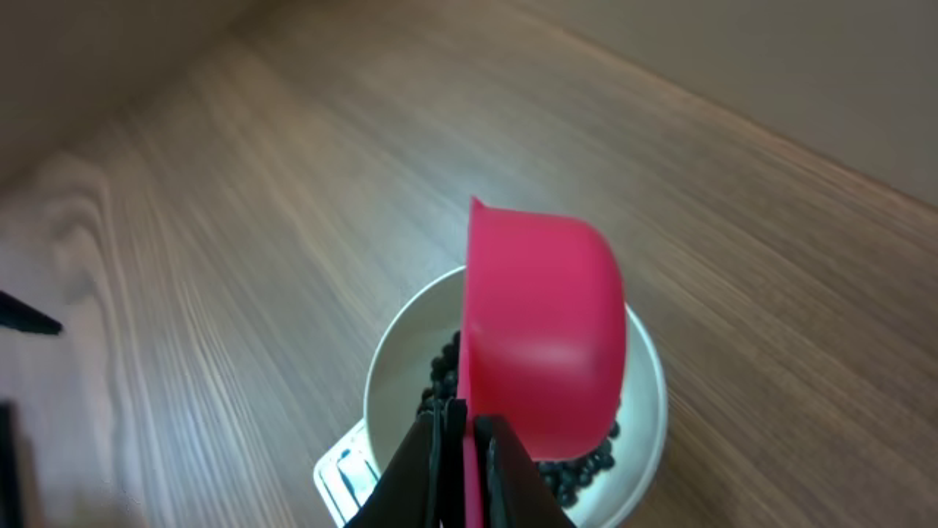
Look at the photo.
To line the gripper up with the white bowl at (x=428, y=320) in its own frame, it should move 25 millimetres to the left and 96 millimetres down.
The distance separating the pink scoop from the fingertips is 40 millimetres.
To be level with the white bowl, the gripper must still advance 202 millimetres.
